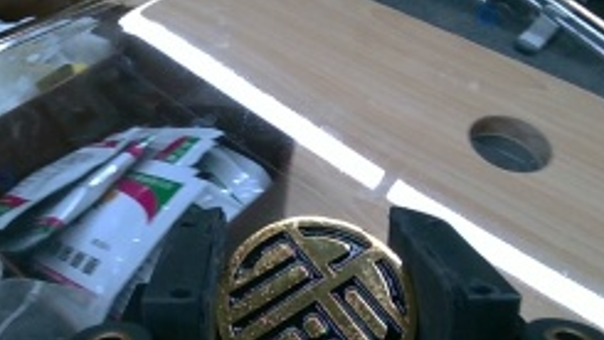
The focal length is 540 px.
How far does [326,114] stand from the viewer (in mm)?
341

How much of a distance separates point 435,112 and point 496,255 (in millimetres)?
110

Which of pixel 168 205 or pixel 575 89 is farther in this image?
pixel 575 89

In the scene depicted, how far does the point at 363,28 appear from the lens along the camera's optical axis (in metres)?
0.411

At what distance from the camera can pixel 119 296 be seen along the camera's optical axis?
191 mm

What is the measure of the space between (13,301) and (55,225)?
4.1cm

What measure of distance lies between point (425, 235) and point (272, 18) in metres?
0.348

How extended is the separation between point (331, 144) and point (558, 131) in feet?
0.474

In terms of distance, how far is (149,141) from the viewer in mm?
244

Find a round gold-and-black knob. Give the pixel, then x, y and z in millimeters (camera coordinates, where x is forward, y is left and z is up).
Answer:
(314, 314), at (85, -2, -23)

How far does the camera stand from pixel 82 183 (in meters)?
0.222

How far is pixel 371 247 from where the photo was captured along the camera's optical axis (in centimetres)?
9.2

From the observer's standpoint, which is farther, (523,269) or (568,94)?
(568,94)

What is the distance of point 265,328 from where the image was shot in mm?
83

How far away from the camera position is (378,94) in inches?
14.13

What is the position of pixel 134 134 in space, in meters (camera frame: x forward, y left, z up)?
(0.248, 0.079, 0.017)

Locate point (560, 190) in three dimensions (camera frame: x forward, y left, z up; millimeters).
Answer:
(313, -145, -13)

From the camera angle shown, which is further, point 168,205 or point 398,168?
point 398,168
